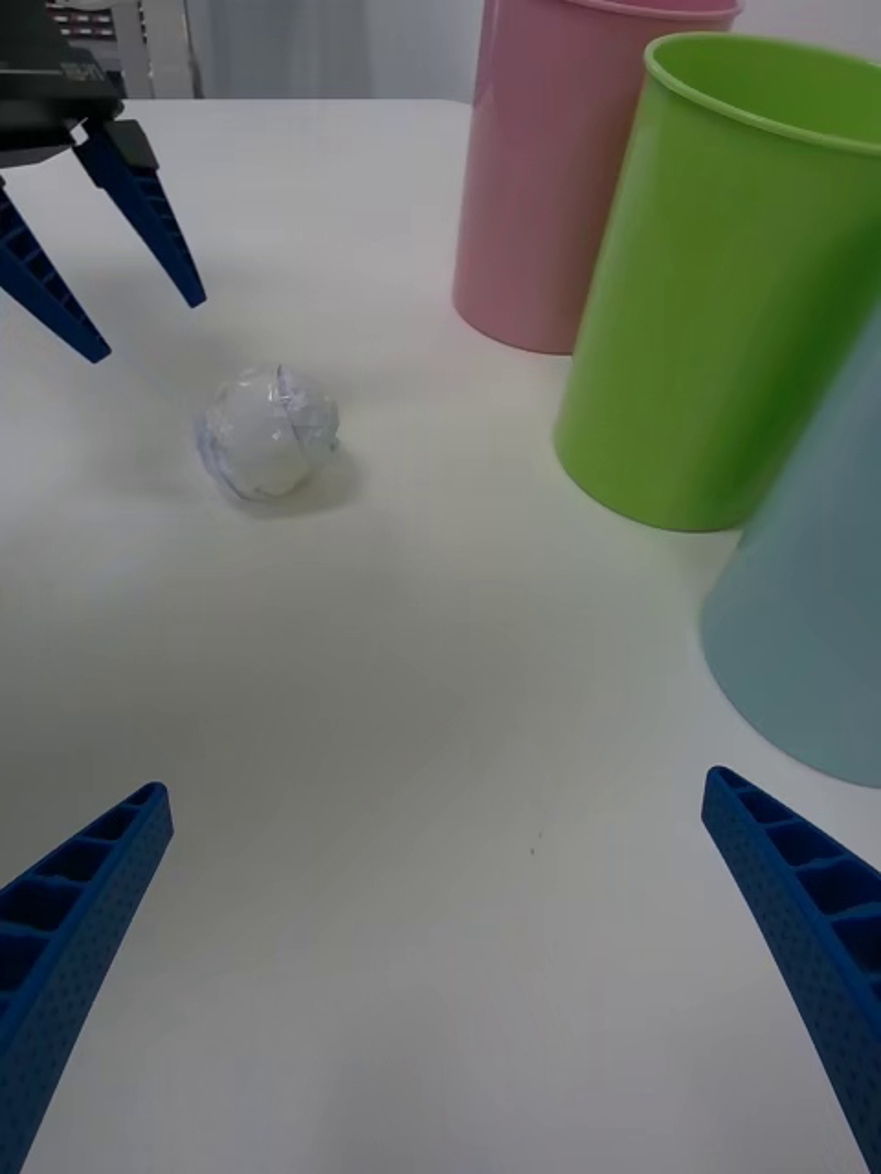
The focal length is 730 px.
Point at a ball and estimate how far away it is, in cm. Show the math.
Location: (270, 435)
Edges: (221, 482), (317, 386)
Size in the image = sqrt((317 - 221)^2 + (482 - 386)^2) = 136 px
Physical size ≈ 7.3 cm
Depth = focal length * physical size / size in the image = 730 * 7.3 / 136 = 39.2 cm
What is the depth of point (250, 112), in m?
0.820
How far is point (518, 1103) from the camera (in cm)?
24.6
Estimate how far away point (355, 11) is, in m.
1.136
